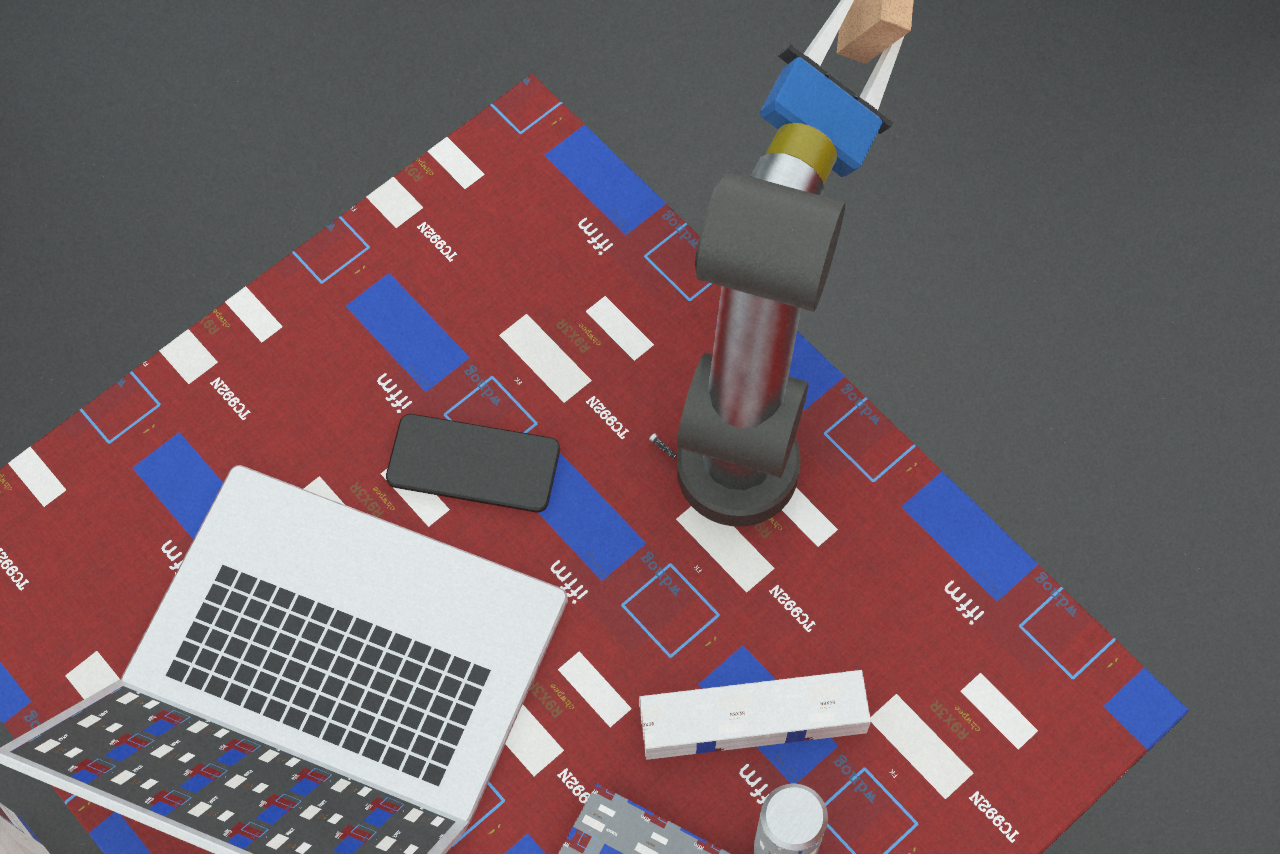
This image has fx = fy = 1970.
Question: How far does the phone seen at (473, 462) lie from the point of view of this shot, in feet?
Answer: 5.9 ft

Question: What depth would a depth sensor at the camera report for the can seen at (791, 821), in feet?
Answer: 5.1 ft

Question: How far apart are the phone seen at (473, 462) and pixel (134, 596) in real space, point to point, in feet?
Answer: 1.1 ft

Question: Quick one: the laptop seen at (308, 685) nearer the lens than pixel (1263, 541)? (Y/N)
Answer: Y

